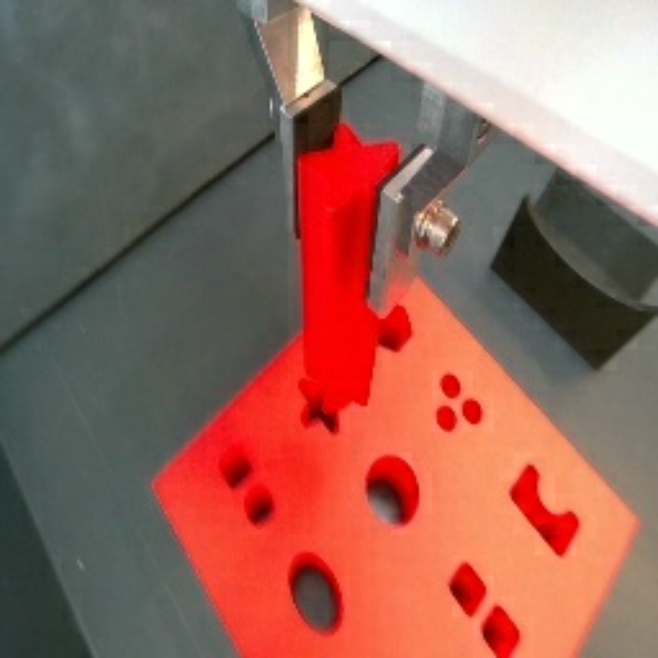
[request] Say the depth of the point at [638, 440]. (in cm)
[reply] About 33.7 centimeters from the camera.
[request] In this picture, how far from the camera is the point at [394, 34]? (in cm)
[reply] 8.1 centimeters.
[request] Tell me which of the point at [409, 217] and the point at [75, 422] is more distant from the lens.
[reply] The point at [75, 422] is further away.
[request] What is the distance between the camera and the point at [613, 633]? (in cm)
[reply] Somewhere near 28.3 centimeters.
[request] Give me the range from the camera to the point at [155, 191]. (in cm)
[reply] It's about 39.7 centimeters away.
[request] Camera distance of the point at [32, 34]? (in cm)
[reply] Maybe 32.8 centimeters.
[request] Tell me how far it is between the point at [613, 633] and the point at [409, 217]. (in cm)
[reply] About 30.8 centimeters, straight-line.
